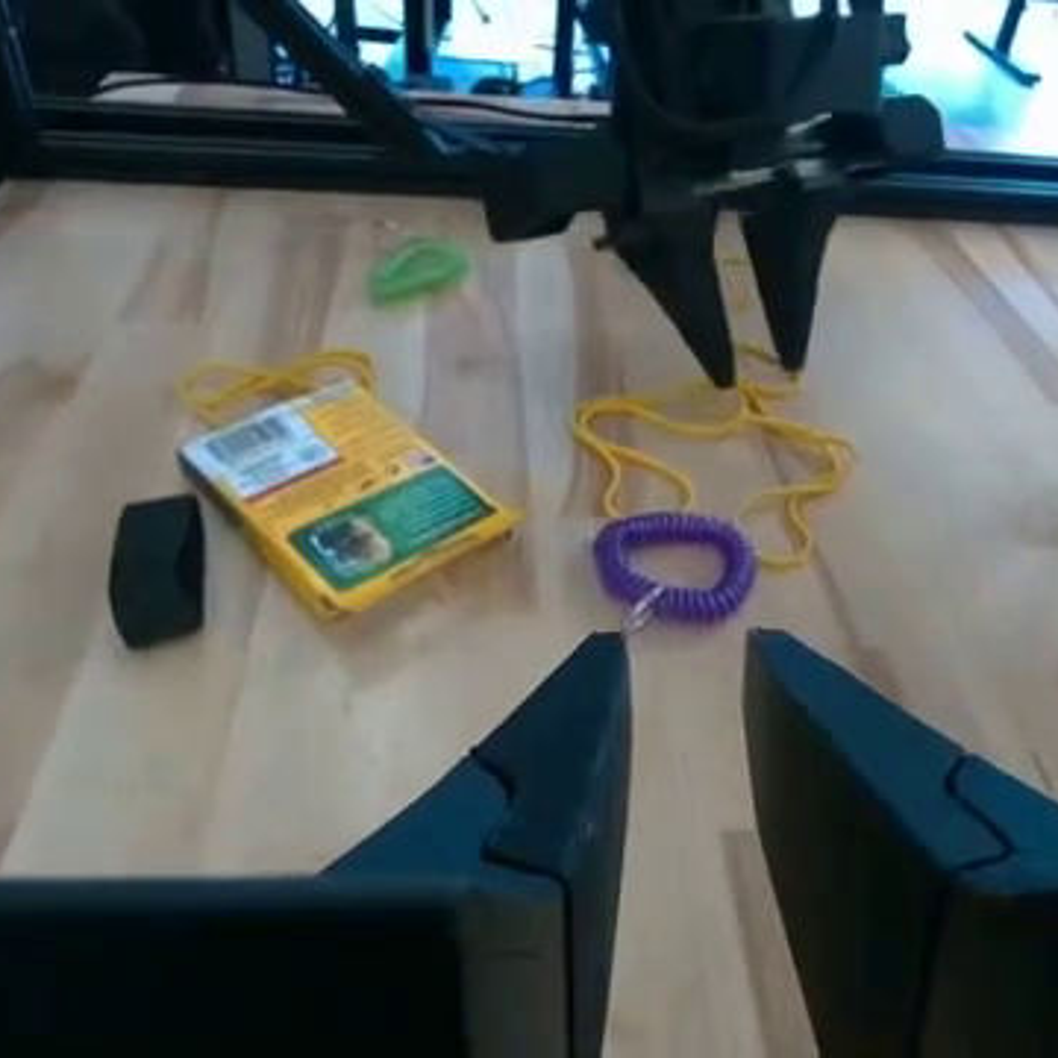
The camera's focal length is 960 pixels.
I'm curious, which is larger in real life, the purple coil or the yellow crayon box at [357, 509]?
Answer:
The yellow crayon box.
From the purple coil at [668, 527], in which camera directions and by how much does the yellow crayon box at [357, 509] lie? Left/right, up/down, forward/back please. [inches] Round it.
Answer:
Left: 4 inches / up: 0 inches / back: 1 inch.
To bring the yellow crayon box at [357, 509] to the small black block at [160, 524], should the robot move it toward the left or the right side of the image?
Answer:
Left.
